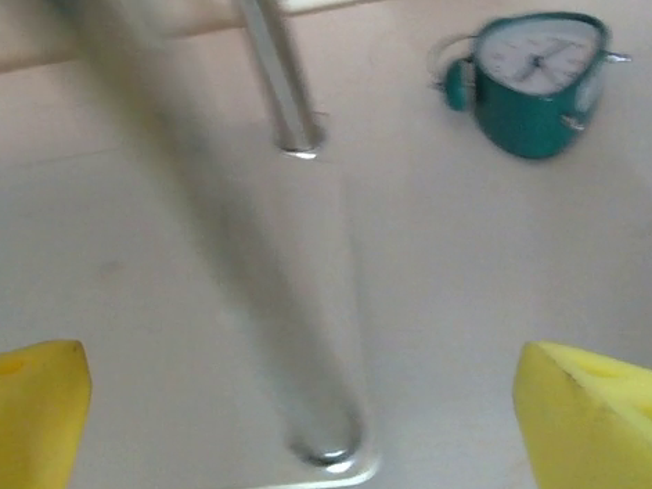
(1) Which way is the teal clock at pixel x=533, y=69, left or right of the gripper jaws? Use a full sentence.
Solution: With respect to the fingers, the teal clock at pixel x=533, y=69 is located on the right.
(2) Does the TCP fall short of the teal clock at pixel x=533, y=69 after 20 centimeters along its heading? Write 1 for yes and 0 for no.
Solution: 1
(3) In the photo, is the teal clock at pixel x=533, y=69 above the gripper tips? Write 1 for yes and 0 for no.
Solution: 1.
